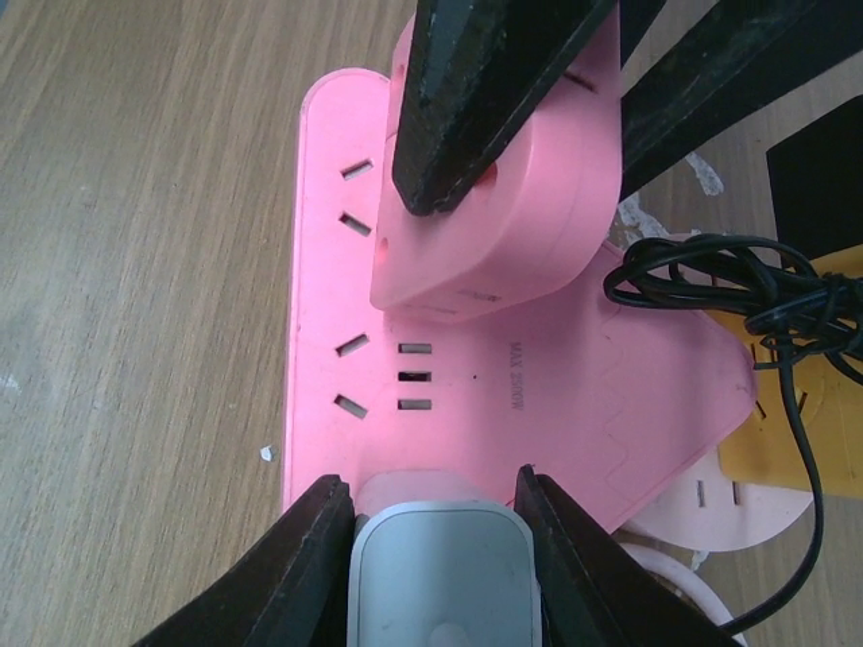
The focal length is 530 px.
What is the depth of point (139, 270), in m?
0.16
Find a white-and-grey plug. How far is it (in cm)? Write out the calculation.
Pixel: (438, 580)
Endpoints: (351, 558), (533, 558)
Apparent size = 533 - 351 = 182 px
Real size ≈ 2.6 cm
Distance = focal length × real size / apparent size = 530 × 2.6 / 182 = 7.6 cm
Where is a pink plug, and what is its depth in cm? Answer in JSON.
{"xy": [519, 229], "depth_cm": 6.9}
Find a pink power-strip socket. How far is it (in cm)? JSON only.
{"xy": [567, 391], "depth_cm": 12.3}
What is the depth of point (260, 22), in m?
0.19
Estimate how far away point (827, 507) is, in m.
0.21
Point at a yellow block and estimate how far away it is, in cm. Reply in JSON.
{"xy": [761, 448], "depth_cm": 14.3}
